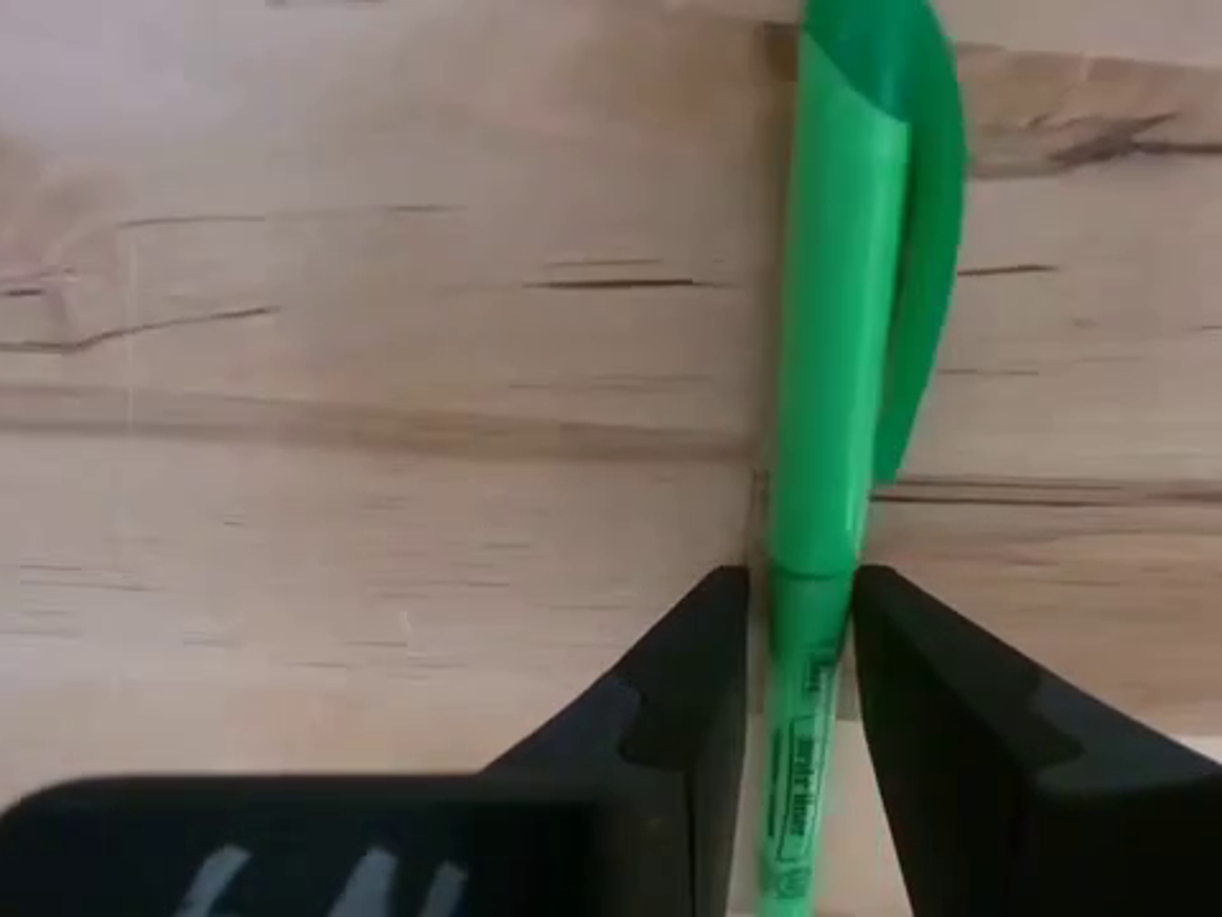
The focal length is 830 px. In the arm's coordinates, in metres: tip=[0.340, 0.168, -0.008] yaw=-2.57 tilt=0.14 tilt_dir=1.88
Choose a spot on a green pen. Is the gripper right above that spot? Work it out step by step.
Green pen: at (838, 304)
Going straight down, the gripper lands at: (806, 600)
Error right in the image ≈ 0.002 m
Error up in the image ≈ 0.042 m
Image right, in the arm's axes = (cos(yaw), sin(yaw)) = (cos(-2.57), sin(-2.57)) = (-0.841, -0.541)
Image up, in the arm's axes = (-sin(yaw), cos(yaw)) = (0.541, -0.841)
Move = error right * image right + error up * image up = 0.002 * (-0.841, -0.541) + 0.042 * (0.541, -0.841) = (0.021, -0.036) m
Target = tip + move = (0.340, 0.168) + (0.021, -0.036) = (0.361, 0.132) m
Distance to move = sqrt(0.021^2 + (-0.036)^2) = 0.042 m
Lined up (within 0.02 m)? 0.042 >= 0.02, so no
